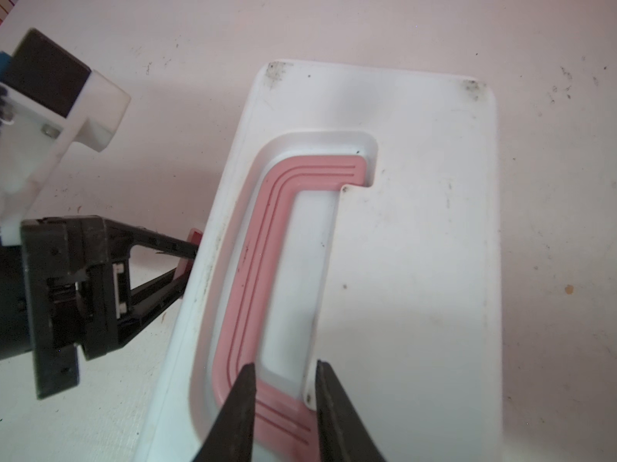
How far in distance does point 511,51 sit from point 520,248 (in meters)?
0.225

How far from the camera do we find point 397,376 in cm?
10.7

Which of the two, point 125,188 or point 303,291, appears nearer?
point 303,291

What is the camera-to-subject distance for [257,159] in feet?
0.473

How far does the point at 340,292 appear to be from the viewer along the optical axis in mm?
117

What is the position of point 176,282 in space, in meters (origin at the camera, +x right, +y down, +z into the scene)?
(-0.088, 0.032, 0.163)

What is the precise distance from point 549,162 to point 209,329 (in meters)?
0.341

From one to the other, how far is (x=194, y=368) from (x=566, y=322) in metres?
0.287

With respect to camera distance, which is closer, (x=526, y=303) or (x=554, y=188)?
(x=526, y=303)

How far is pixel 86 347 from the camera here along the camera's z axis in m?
0.110

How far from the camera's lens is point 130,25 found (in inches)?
14.27

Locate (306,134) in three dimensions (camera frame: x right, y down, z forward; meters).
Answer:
(-0.002, -0.050, 0.144)

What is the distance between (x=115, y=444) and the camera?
203 millimetres

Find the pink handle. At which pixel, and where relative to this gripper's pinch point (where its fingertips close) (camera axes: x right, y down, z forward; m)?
(246, 260), offset (-0.022, -0.035, 0.041)

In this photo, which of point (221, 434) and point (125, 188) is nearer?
point (221, 434)

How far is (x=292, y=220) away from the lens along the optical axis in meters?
0.144

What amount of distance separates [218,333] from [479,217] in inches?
5.29

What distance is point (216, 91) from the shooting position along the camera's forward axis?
0.318 metres
